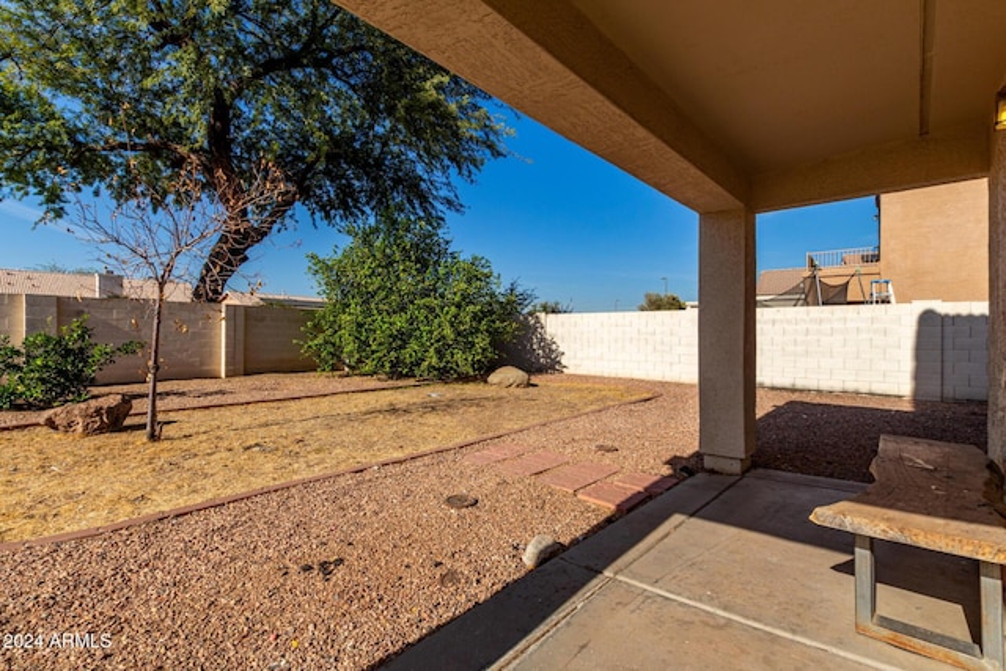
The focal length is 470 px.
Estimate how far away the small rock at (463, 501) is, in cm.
333.1
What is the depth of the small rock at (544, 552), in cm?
250.6
